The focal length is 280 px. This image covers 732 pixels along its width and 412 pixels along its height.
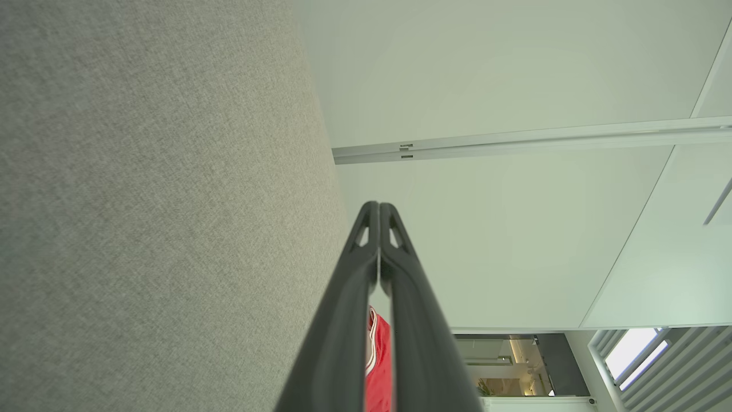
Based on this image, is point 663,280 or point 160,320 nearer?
point 160,320

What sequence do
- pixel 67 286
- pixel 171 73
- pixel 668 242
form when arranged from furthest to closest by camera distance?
pixel 668 242 → pixel 171 73 → pixel 67 286

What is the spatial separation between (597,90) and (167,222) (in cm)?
89.7

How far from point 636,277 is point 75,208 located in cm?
150.2

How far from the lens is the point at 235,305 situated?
204 mm

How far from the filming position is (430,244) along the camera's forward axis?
1.02 m

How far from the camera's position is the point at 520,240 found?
0.98 metres

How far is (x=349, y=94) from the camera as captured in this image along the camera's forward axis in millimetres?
720

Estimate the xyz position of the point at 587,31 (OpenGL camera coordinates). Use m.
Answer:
(0.490, 0.362, -0.596)

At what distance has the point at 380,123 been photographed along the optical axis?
761 millimetres

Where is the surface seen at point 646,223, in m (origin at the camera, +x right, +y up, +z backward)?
(0.923, -0.094, -0.879)

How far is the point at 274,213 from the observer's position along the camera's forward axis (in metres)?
0.26

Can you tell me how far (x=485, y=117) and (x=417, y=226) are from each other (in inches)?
16.53

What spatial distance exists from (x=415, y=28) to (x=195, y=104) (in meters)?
0.59

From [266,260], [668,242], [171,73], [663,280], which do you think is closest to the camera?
[171,73]

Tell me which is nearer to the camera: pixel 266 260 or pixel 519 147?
pixel 266 260

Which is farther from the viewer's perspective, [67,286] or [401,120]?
[401,120]

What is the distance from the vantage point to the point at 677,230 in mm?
884

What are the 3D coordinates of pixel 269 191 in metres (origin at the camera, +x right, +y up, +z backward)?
(-0.086, 0.003, -0.249)

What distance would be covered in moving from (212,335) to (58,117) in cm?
14.8

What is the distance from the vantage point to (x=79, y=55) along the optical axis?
0.11 metres

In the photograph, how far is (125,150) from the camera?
0.428 feet

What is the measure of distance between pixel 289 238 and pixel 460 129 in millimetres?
619
